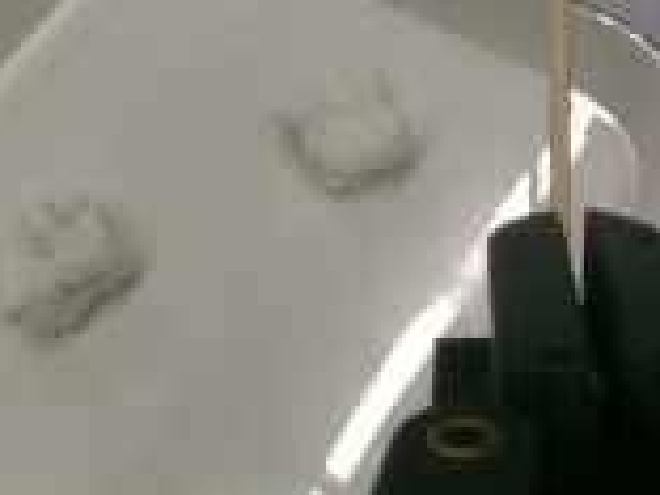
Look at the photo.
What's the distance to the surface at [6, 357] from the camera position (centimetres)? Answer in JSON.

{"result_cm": 18.3}

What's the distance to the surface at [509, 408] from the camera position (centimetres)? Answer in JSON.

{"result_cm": 7.6}

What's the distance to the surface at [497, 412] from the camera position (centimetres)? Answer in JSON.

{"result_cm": 7.2}

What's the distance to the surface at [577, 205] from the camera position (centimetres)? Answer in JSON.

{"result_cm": 17.5}

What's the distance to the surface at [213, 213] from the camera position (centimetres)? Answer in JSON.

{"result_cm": 18.7}

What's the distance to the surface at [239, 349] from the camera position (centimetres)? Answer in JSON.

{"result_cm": 17.5}

